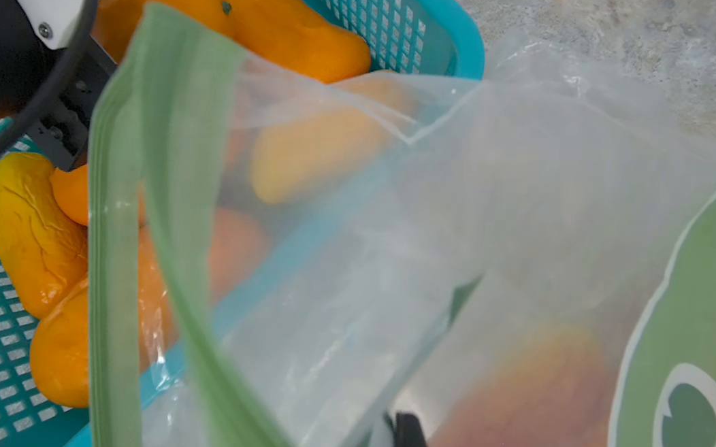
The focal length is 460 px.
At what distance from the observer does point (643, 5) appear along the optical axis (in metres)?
0.309

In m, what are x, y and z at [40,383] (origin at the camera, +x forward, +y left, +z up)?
(0.298, 0.184, -0.085)

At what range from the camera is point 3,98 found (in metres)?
0.186

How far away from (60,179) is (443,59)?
27.3 centimetres

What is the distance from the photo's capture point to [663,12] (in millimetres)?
305

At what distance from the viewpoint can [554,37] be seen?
0.319 m

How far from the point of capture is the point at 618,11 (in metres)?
0.312

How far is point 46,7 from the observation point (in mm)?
183

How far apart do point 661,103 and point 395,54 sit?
0.192 metres

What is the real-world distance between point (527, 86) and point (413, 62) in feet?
0.287

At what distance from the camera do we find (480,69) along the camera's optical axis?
0.223 m

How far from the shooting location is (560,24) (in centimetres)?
32.0

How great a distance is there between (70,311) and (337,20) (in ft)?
0.821

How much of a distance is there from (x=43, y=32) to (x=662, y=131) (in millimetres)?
347

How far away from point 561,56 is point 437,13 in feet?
0.456

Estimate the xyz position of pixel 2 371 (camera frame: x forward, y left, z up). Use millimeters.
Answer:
(312, 215, -82)

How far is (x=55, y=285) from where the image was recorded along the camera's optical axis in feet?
1.063

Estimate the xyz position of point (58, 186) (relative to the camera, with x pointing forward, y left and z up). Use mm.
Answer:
(337, 205, 26)
